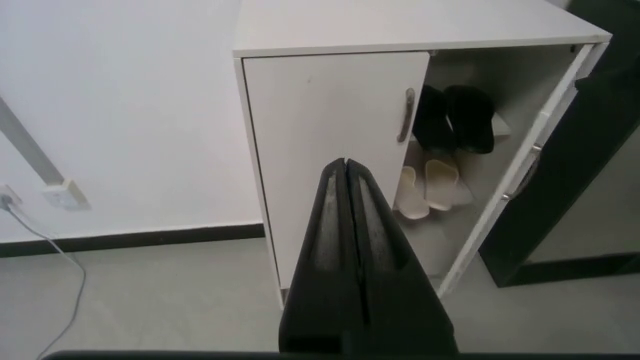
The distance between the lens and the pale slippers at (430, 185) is 904 millimetres.
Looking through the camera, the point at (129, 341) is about 1005 millimetres away.
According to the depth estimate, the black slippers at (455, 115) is 734 millimetres from the camera.
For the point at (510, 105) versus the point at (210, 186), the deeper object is the point at (210, 186).
